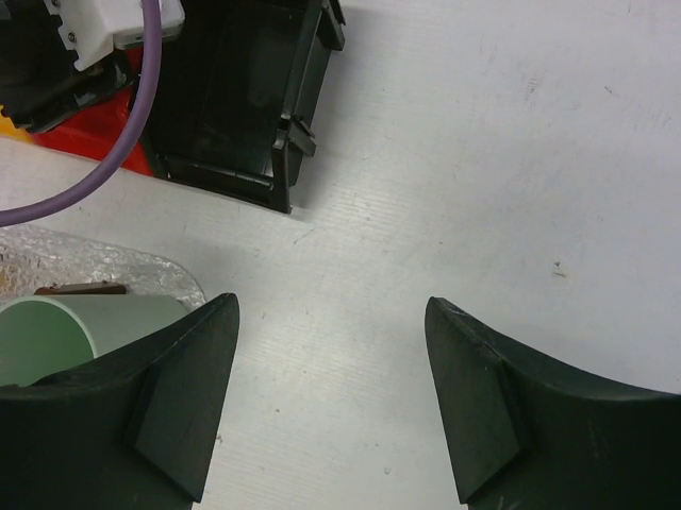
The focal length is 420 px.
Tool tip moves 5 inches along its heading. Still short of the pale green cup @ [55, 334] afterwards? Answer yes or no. no
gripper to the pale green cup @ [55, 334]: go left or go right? left
